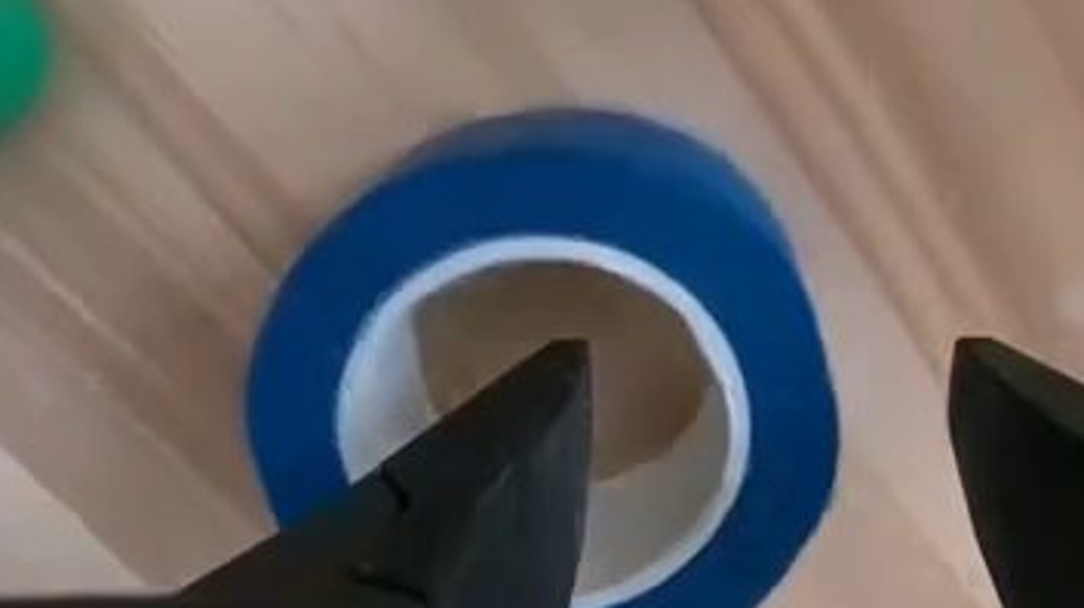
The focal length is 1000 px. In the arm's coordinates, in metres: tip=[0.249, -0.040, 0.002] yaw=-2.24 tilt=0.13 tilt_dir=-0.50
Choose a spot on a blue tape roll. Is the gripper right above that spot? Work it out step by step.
Blue tape roll: pixel (772, 391)
Spot straight below the gripper: (790, 374)
Gap right in the picture ≈ -0.002 m
Gap up in the picture ≈ 0.001 m
Picture right, in the arm's axes = (cos(yaw), sin(yaw)) = (cos(-2.24), sin(-2.24)) = (-0.620, -0.784)
Picture up, in the arm's axes = (-sin(yaw), cos(yaw)) = (0.784, -0.620)
Move = gap right × picture right + gap up × picture up = -0.002 × (-0.620, -0.784) + 0.001 × (0.784, -0.620) = (0.002, 0.001) m
Goal = tip + move = (0.249, -0.040) + (0.002, 0.001) = (0.251, -0.039) m
Length of the move = √(0.002² + 0.001²) = 0.002 m
Lined up (within 0.02 m)? 0.002 < 0.02, so yes
